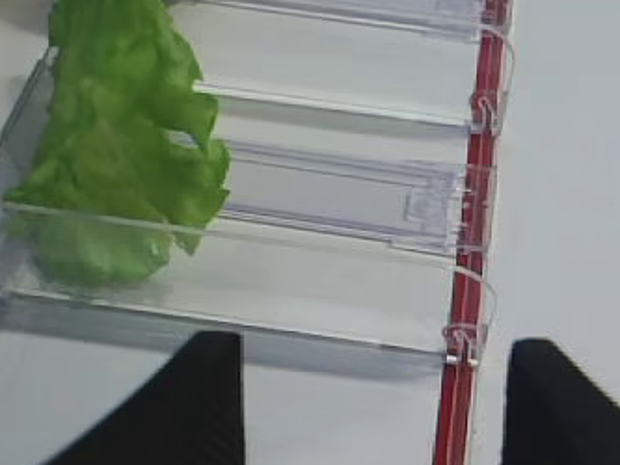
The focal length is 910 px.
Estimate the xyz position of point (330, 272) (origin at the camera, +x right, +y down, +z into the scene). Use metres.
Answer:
(0.008, 0.015, 0.331)

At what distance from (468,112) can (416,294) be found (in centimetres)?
9.2

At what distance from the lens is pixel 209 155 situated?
0.927 ft

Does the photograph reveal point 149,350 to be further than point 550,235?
No

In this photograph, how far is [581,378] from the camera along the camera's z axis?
104 mm

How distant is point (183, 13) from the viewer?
1.340 feet

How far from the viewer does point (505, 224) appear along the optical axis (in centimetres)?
34.2

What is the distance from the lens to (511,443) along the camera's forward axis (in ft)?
0.37

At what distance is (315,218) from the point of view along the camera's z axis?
344 mm

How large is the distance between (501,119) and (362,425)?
14.6cm

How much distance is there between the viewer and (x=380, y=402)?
0.993ft

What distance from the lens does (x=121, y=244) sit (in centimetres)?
31.4

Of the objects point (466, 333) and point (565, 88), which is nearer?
point (466, 333)

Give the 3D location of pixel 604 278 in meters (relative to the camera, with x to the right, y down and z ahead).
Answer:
(0.108, 0.017, 0.328)

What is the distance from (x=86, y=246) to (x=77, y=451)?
0.23 metres

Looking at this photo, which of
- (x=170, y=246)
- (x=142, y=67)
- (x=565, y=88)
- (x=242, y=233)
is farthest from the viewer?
(x=565, y=88)

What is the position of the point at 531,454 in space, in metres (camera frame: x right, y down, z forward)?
(0.025, 0.025, 0.104)

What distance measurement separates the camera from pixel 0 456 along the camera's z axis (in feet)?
0.97

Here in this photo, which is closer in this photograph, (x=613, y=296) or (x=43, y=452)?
(x=43, y=452)

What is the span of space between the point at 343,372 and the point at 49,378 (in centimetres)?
9.6

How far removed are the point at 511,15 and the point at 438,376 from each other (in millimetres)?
185

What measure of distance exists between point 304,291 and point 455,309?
0.178 feet

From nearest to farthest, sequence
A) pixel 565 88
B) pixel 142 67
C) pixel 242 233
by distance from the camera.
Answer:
pixel 142 67 < pixel 242 233 < pixel 565 88
